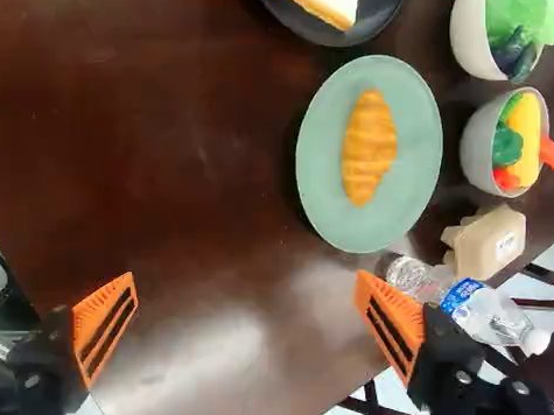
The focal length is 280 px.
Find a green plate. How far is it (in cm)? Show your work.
Position in the image: (321, 190)
Edges: (369, 55), (369, 253)
Apparent size = 253 − 55 = 198 px
Physical size ≈ 26.3 cm
Distance = focal length × physical size / apparent size = 280 × 26.3 / 198 = 37.2 cm
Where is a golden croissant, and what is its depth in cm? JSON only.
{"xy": [371, 147], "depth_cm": 34.3}
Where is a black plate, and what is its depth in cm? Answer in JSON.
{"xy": [376, 19], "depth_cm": 34.5}
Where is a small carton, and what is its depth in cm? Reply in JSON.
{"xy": [485, 245], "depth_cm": 44.3}
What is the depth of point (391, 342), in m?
0.14
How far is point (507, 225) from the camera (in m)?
0.46
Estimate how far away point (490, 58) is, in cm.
36.5
